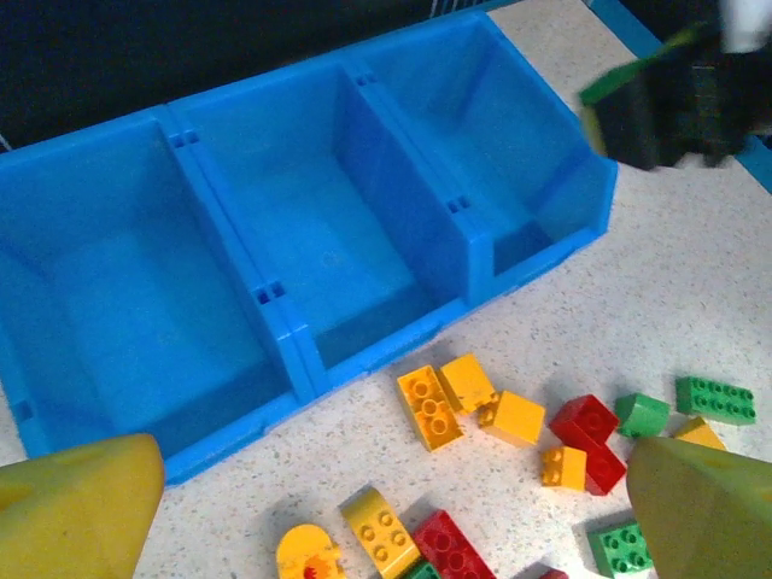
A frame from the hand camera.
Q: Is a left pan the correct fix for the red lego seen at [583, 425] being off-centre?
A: no
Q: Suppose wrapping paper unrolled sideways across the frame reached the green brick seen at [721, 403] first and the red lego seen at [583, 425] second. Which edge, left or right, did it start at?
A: right
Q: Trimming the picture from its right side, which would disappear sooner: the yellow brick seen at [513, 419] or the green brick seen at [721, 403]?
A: the green brick
